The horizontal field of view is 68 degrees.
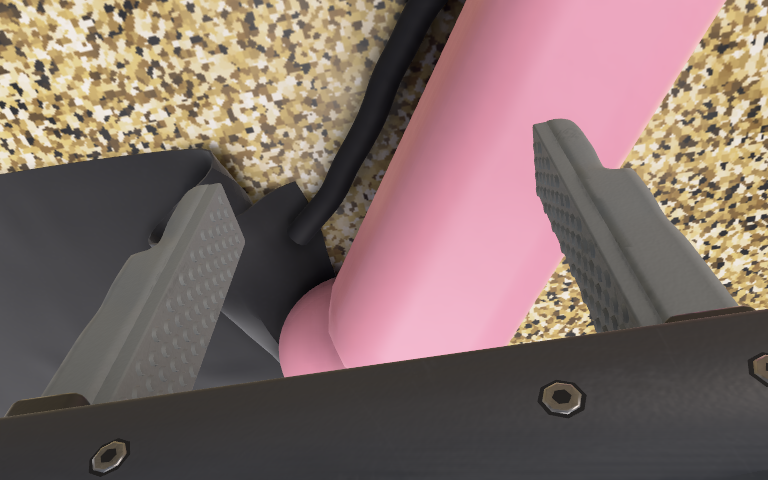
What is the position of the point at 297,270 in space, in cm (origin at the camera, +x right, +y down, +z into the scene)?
(-5.6, 2.0, 37.0)

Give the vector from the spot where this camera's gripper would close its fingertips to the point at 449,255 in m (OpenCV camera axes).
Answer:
(0.029, 0.021, 0.090)

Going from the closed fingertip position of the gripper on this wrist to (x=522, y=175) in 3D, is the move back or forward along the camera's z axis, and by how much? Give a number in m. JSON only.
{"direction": "forward", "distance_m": 0.077}

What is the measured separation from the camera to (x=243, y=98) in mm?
316

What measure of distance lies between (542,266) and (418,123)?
84mm

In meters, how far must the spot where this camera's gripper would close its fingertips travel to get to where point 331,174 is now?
0.18

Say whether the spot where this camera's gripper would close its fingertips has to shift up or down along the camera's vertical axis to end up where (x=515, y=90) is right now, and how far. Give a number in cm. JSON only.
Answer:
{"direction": "up", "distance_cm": 4.3}

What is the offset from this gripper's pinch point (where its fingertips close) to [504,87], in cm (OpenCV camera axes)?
(4.7, -4.4, 6.5)

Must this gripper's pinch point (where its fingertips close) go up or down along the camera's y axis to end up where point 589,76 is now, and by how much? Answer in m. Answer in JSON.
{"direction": "up", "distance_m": 0.047}

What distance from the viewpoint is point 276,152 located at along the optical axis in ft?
1.10

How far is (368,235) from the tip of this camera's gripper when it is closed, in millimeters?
114

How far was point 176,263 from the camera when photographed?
0.399 ft

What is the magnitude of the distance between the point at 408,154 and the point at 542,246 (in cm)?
7.1

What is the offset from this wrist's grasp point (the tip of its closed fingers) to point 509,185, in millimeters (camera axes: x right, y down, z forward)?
(52, -8, 78)

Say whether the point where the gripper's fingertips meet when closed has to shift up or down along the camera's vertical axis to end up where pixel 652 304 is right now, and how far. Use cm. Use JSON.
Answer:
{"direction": "down", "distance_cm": 2.4}

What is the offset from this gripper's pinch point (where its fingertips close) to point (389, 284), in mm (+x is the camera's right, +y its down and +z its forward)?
(4, 34, 100)

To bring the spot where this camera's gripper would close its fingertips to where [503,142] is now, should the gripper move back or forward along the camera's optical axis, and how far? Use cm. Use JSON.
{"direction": "forward", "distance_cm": 7.1}

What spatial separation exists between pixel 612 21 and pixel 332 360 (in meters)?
0.22

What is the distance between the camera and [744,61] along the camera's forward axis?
30.4cm

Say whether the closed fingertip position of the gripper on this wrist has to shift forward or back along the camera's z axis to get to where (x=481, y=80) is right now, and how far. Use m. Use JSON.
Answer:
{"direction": "forward", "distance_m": 0.068}
